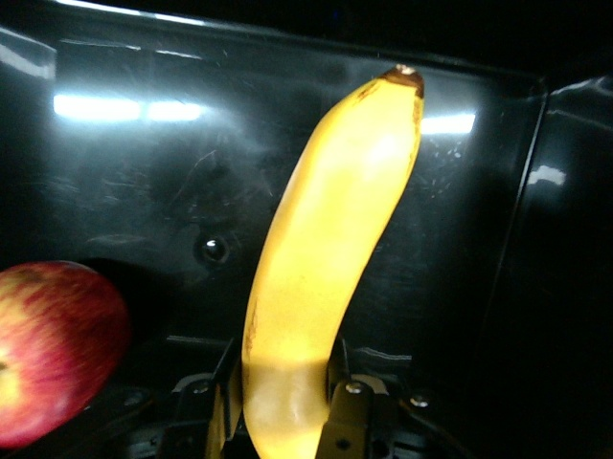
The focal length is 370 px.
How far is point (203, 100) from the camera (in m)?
0.181
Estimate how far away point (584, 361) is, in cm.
15.0
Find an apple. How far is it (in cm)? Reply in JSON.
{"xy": [53, 349], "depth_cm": 14.2}
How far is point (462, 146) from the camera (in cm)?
18.3
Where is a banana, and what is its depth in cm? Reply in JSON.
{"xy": [326, 240], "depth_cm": 11.7}
